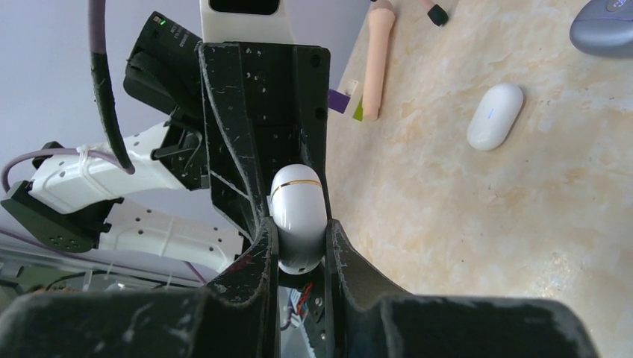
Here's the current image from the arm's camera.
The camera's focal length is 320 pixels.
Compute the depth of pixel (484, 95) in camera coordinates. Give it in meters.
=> 0.318 meters
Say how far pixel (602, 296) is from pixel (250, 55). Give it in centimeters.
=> 27.0 centimeters
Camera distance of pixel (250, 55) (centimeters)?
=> 18.7 centimeters
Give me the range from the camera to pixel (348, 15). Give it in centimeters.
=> 78.2 centimeters
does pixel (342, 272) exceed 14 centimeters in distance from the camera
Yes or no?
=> No
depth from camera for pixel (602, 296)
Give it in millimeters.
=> 208 millimeters
